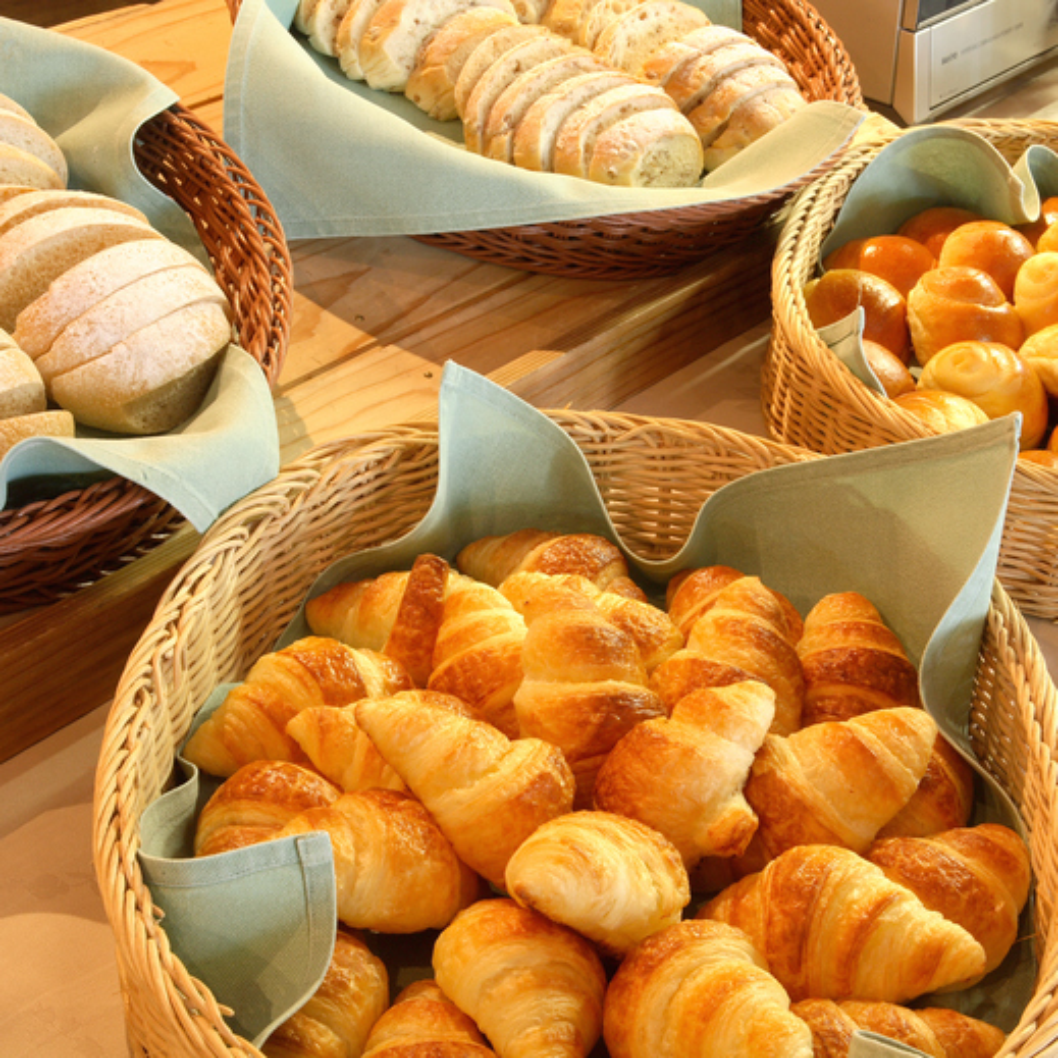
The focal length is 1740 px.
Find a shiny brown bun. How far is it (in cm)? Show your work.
Location: (991, 384)
Endpoints: (938, 353), (1046, 414)
Span in pixels = √((1046 - 938)² + (414 - 353)²) = 124 px
True span ≈ 6.3 cm
Depth = focal length × true span / span in pixels = 1740 × 6.3 / 124 = 88.4 cm
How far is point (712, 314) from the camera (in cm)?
100.5
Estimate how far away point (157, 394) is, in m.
0.811
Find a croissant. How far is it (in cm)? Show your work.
Location: (847, 930)
Endpoints: (722, 891), (981, 971)
Span in pixels = √((981 - 722)² + (971 - 891)²) = 271 px
True span ≈ 9.7 cm
Depth = focal length × true span / span in pixels = 1740 × 9.7 / 271 = 62.3 cm
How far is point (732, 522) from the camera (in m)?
0.785
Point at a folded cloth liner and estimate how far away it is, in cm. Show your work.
Location: (747, 529)
Endpoints: (141, 834), (1010, 473)
Span in pixels = √((1010 - 141)² + (834 - 473)²) = 941 px
True span ≈ 40.6 cm
Depth = focal length × true span / span in pixels = 1740 × 40.6 / 941 = 75.1 cm
